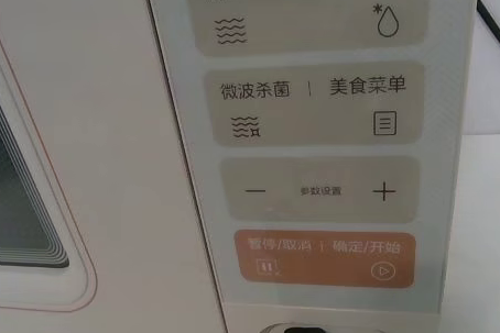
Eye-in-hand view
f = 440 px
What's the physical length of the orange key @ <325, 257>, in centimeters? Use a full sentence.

The longest side of the orange key @ <325, 257> is approximately 5.9 cm.

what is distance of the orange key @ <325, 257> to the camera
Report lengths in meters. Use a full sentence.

The distance from the camera to the orange key @ <325, 257> is 0.144 m.

